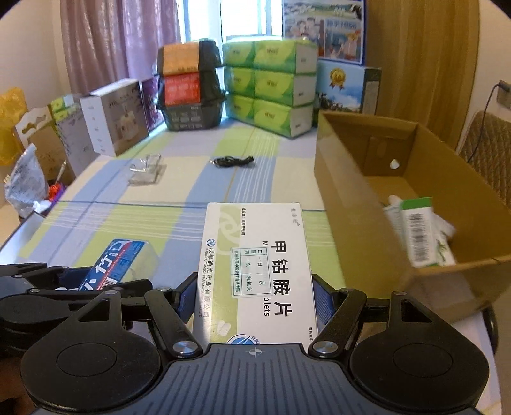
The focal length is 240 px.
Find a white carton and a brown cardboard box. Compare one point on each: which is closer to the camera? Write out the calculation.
White carton: pixel (254, 281), depth: about 12.6 cm
Brown cardboard box: pixel (357, 147), depth: about 40.6 cm
Compare the depths: 12.6 < 40.6
Closer: white carton
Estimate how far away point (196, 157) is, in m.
0.522
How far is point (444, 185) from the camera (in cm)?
30.8
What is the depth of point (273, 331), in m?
0.110
